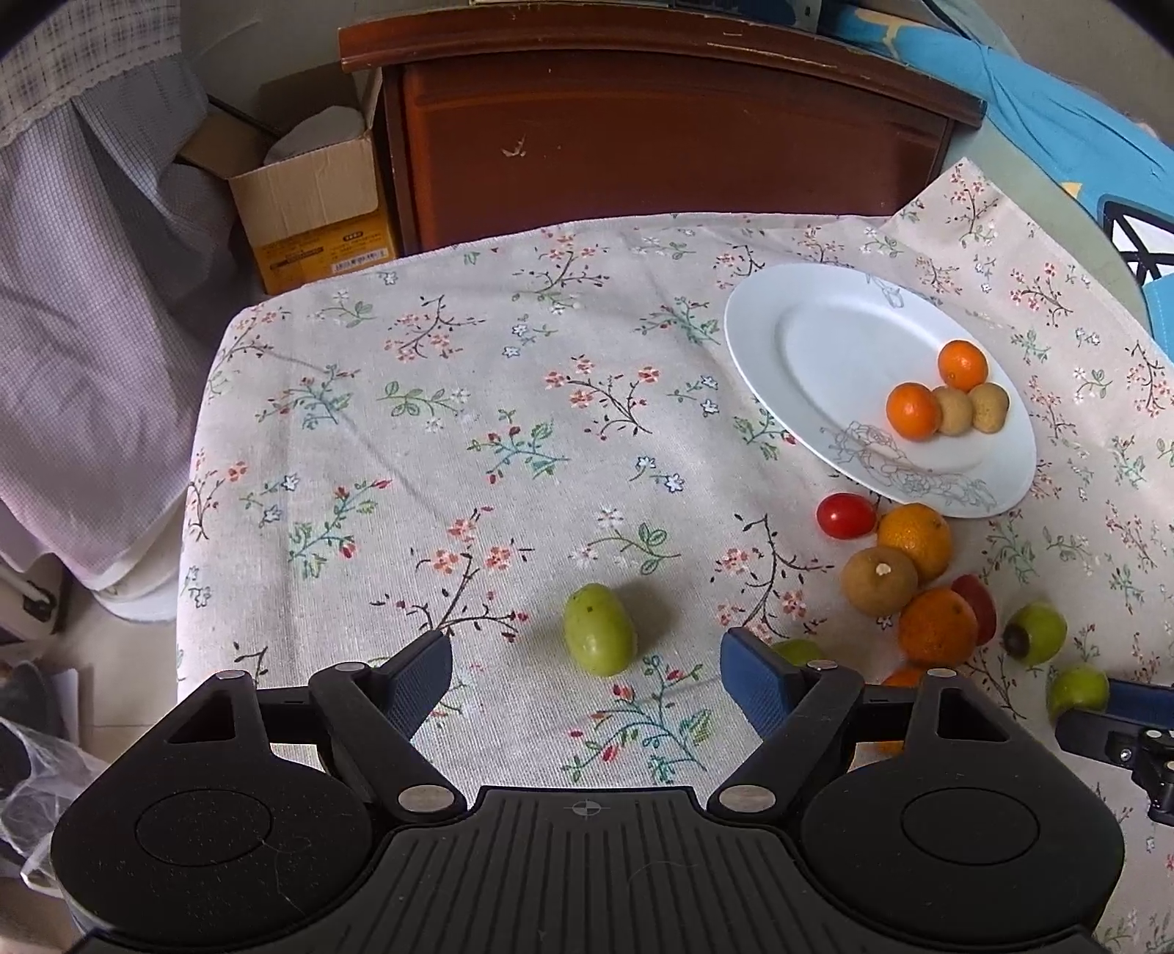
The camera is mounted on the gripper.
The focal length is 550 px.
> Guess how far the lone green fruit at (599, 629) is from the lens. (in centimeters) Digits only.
16.9
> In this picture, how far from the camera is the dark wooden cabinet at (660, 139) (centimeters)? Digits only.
29.7
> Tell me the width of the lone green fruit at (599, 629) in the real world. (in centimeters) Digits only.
2.3
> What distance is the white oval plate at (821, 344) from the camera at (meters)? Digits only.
0.286
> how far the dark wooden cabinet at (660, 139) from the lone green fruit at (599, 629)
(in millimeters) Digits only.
309
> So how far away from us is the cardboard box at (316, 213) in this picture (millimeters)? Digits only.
367
